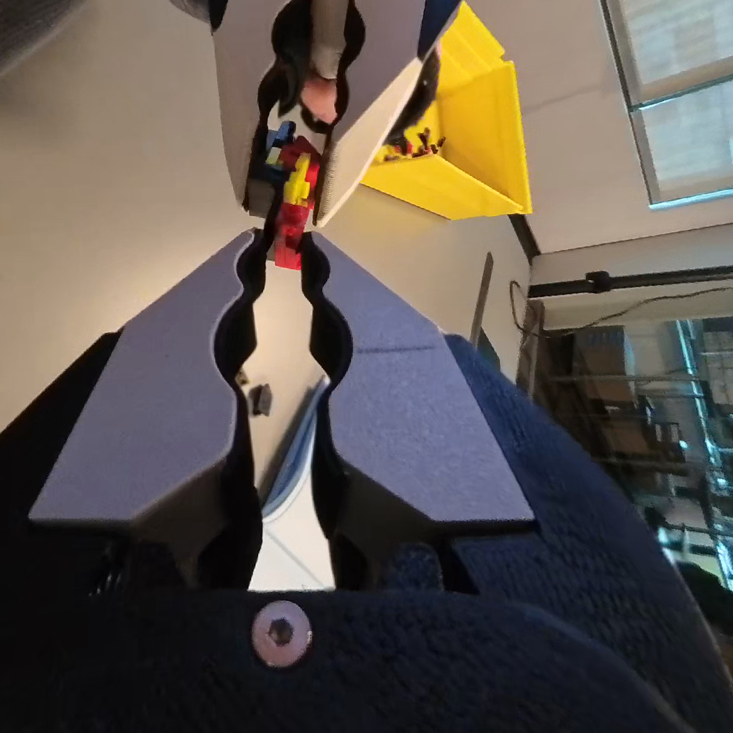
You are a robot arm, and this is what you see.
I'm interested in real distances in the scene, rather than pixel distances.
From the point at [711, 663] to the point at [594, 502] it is 1.8 cm.
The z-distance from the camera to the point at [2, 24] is 15.0 cm.
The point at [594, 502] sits 7.6 cm from the camera.
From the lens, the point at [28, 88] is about 23.2 cm away.
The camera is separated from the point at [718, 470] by 453.0 cm.
